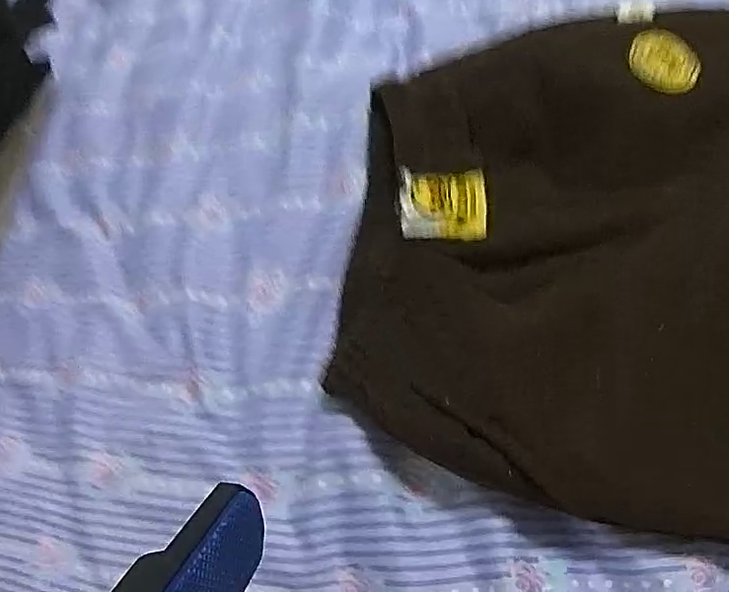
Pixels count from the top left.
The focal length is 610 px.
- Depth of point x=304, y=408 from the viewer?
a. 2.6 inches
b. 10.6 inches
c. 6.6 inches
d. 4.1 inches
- b
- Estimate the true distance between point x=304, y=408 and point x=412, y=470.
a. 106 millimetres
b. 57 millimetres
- b
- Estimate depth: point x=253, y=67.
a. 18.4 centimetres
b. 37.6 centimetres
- b
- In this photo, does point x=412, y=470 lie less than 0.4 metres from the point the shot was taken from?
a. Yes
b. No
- a
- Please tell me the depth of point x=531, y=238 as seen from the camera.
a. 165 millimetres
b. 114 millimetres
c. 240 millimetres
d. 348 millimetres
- c
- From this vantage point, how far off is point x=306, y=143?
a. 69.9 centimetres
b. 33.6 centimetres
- b
